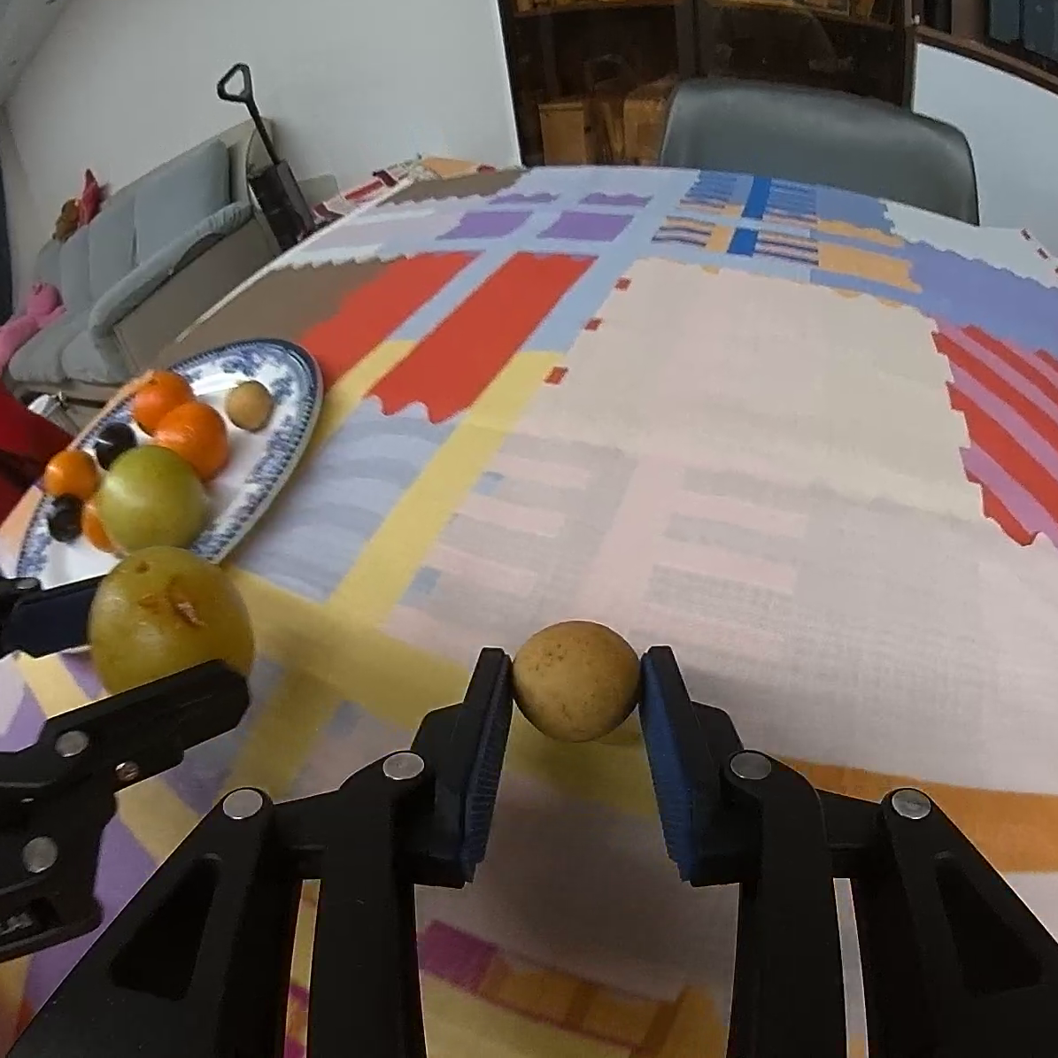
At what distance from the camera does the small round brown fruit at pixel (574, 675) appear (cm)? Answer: approx. 10.7 cm
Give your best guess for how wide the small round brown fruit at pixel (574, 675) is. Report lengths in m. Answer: approx. 0.026 m
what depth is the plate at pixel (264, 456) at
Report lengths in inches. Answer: approx. 8.6 in
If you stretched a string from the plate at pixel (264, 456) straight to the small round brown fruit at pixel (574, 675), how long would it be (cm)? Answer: approx. 18.9 cm
